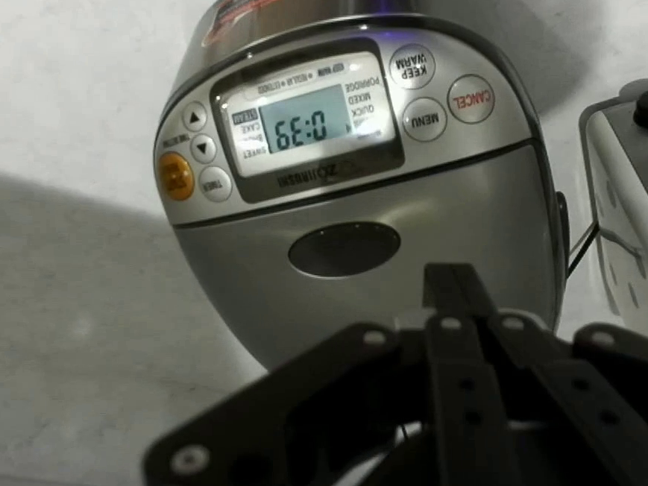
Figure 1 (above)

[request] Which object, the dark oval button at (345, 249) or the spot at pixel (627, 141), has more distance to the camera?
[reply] The spot at pixel (627, 141)
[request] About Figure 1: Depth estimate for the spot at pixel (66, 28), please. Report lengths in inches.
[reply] Approximately 16.1 in
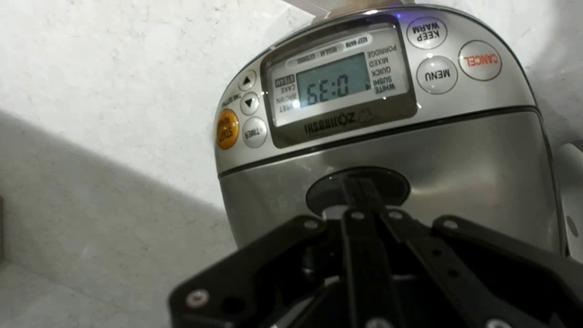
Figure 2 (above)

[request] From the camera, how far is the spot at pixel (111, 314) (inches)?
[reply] Approximately 25.5 in
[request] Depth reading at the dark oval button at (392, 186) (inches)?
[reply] Approximately 7.3 in
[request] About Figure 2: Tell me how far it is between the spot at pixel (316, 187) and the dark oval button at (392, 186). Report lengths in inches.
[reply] Approximately 1.7 in
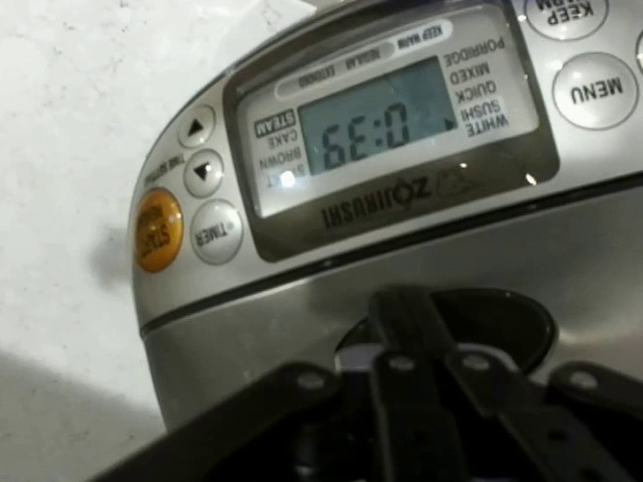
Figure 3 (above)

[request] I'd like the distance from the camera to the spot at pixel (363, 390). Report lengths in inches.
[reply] Approximately 4.9 in
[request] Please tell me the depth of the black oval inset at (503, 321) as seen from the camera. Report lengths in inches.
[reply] Approximately 6.7 in
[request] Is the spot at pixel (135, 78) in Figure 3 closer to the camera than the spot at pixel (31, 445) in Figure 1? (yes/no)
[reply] Yes
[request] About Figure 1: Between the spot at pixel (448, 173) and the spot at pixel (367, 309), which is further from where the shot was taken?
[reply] The spot at pixel (367, 309)
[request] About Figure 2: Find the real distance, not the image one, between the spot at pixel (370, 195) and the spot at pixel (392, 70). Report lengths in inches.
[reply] Approximately 3.0 in
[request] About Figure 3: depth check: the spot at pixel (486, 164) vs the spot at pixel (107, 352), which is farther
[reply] The spot at pixel (107, 352)
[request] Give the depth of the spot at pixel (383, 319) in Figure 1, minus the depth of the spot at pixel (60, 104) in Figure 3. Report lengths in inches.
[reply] -2.3 in
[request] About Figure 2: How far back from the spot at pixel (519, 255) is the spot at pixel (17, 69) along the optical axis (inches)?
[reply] Approximately 13.1 in
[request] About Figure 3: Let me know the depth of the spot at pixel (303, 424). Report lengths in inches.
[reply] Approximately 4.5 in
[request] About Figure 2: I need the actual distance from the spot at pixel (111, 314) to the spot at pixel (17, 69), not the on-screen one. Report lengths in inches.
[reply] Approximately 18.3 in
